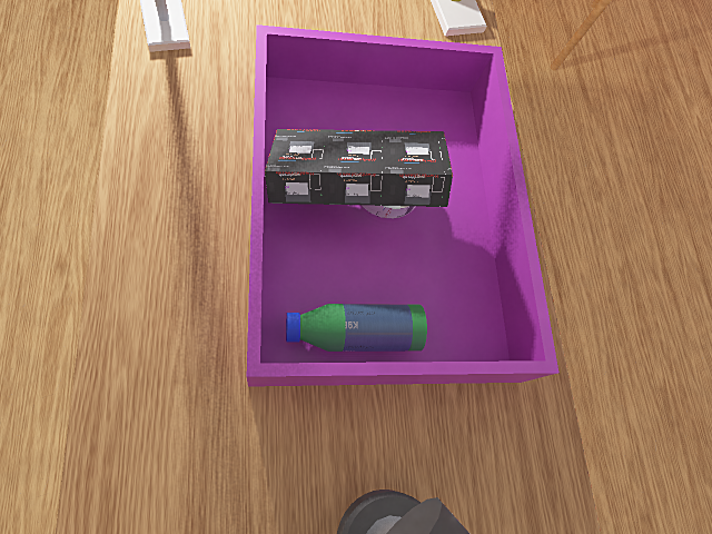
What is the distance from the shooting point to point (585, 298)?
1496mm

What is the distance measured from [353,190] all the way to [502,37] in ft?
5.141

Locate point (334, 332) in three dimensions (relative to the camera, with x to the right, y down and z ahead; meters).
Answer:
(-0.022, 0.064, 0.497)

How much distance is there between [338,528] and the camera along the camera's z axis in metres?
0.475

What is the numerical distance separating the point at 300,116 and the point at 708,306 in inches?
59.02

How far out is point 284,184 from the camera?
1.656 ft

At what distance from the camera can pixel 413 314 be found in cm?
51.8

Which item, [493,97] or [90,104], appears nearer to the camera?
[493,97]

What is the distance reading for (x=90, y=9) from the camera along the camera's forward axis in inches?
60.14

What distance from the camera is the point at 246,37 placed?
0.661 m

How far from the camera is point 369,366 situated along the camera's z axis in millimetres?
467

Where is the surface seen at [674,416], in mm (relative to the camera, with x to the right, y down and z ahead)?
(876, 412, 1420)

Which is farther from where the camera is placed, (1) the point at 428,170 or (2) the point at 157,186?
(2) the point at 157,186

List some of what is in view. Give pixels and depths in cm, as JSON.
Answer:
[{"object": "box", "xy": [358, 168], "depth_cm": 50.0}, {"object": "bottle", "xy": [361, 327], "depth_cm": 50.2}]

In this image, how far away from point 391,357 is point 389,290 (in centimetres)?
7.6

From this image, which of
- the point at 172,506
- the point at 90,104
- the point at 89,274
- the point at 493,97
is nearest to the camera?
the point at 172,506

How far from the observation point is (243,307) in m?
0.539

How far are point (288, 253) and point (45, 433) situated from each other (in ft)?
3.049
